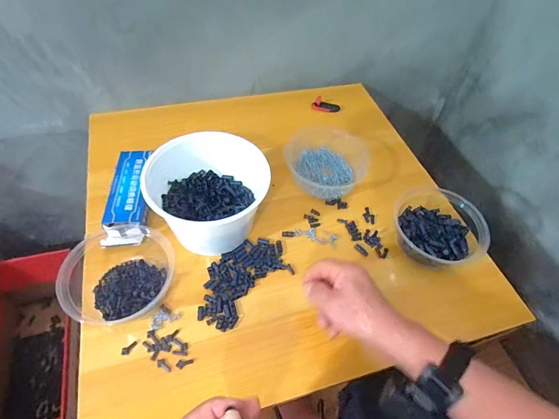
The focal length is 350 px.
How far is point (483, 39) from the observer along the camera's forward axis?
0.779m

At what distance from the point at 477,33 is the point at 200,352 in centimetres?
85.5

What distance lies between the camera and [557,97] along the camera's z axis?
2.248 ft

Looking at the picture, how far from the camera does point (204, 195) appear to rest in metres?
0.547

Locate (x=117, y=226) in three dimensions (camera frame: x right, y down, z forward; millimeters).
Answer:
(-240, 26, 523)

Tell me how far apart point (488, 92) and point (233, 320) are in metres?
0.766

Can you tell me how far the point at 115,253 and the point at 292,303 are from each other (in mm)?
265

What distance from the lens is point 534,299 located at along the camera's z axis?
855mm

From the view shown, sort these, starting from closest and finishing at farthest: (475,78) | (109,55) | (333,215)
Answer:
1. (333,215)
2. (109,55)
3. (475,78)

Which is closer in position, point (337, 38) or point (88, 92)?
point (88, 92)

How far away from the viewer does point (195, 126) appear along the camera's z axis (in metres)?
0.735

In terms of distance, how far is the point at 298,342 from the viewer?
455 mm

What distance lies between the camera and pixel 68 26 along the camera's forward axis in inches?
23.25

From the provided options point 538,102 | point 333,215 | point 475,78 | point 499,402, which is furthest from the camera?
point 475,78

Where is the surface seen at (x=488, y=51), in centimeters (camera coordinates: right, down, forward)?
(46.3, -34.9, 78.1)

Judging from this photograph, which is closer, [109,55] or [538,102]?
[109,55]

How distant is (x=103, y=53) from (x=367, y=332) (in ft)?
2.100

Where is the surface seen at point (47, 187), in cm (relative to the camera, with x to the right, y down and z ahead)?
(-53.2, -5.0, 80.8)

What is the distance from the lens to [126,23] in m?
0.616

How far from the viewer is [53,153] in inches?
29.51

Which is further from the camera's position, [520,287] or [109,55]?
[520,287]

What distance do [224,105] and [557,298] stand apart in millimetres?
861

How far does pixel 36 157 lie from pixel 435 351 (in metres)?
0.821
